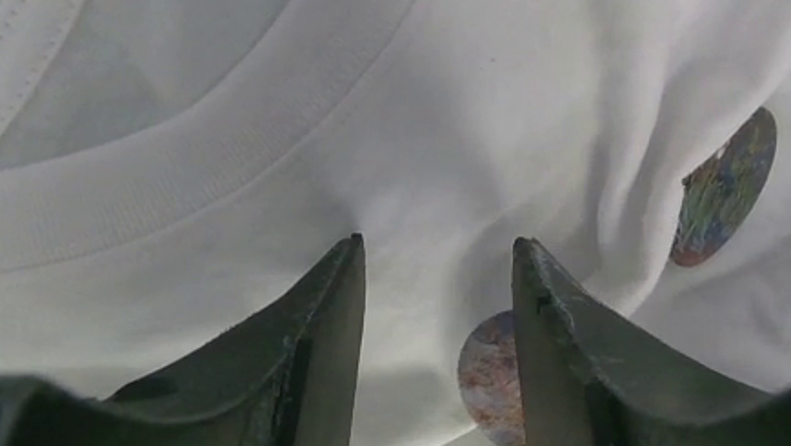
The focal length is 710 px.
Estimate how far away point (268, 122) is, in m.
0.135
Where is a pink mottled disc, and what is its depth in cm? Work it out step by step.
Position in the image: (488, 368)
Endpoints: (483, 323), (495, 442)
Size in pixels = √((495 - 483)² + (442 - 323)²) = 120 px
Real size ≈ 3.1 cm
Depth = focal length · real size / size in pixels = 710 · 3.1 / 120 = 18.3 cm
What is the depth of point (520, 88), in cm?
15.6
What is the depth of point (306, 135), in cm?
13.9
